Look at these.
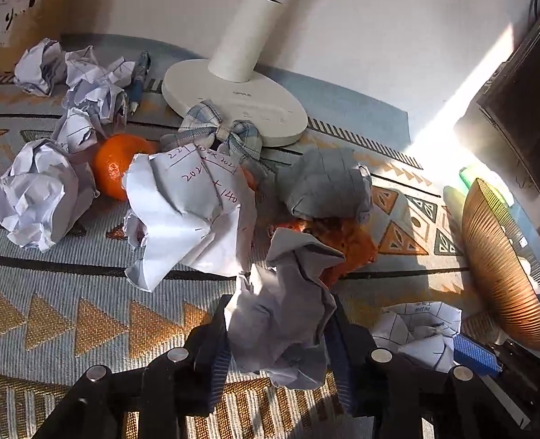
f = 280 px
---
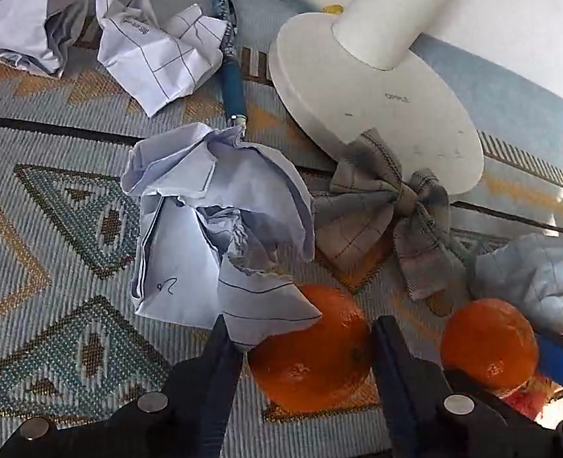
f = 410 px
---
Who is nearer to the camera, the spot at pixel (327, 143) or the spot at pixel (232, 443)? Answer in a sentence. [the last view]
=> The spot at pixel (232, 443) is nearer.
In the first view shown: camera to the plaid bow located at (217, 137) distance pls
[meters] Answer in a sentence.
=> The plaid bow located at (217, 137) sits about 0.198 meters away.
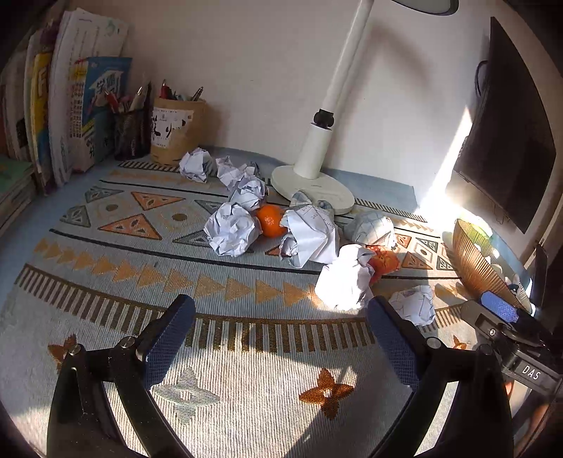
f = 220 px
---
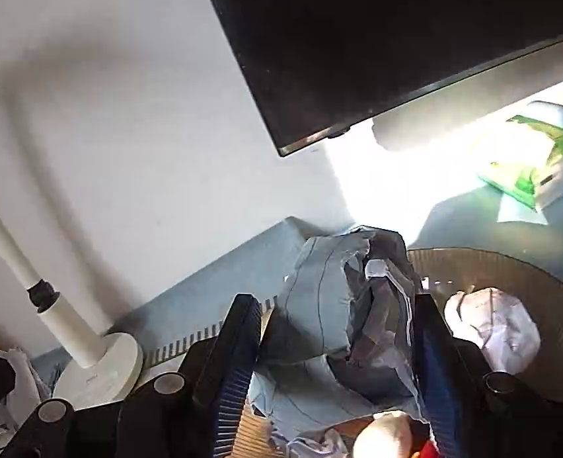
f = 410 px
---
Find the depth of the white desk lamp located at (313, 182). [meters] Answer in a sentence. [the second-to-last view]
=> It's roughly 0.380 meters from the lens.
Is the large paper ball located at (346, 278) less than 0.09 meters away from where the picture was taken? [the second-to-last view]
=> no
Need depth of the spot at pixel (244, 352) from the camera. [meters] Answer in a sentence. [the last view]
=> That's 0.100 meters.
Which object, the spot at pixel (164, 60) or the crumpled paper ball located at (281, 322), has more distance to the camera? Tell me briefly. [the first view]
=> Farther: the spot at pixel (164, 60)
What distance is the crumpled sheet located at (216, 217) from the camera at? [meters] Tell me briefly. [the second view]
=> Somewhere near 0.098 meters.
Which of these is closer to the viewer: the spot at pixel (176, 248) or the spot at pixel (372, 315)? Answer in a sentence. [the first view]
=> I'd say the spot at pixel (176, 248).
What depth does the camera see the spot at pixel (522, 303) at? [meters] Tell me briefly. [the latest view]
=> Maybe 0.239 meters.
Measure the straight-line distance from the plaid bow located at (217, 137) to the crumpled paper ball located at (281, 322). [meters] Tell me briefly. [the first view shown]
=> About 0.148 meters apart.
